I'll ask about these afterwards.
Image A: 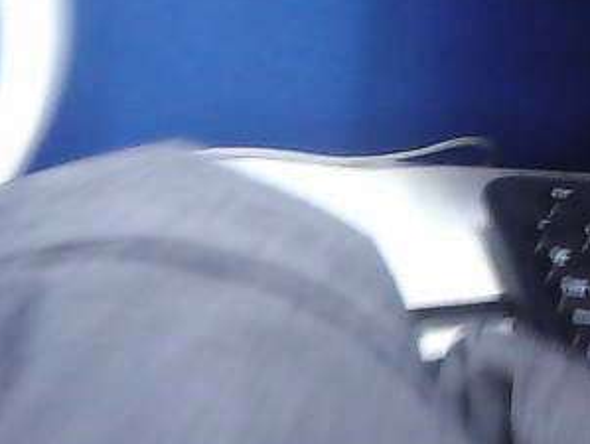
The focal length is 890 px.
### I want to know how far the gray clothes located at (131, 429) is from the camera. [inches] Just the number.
5.7

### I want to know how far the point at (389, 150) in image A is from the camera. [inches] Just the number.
20.6

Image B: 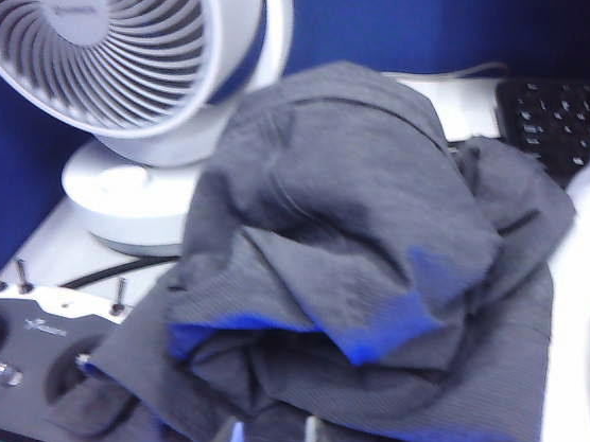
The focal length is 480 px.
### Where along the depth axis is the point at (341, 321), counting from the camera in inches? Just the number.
7.5

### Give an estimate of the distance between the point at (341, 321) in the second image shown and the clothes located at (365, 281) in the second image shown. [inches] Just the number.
0.7

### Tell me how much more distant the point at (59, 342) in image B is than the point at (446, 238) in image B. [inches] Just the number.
3.6

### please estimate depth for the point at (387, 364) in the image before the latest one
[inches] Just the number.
7.0

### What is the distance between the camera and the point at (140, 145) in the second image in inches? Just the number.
16.9

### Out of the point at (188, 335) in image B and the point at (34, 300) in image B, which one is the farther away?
point at (34, 300) in image B

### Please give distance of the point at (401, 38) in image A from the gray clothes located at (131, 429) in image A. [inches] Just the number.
14.9

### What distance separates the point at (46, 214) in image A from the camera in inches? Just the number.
7.8

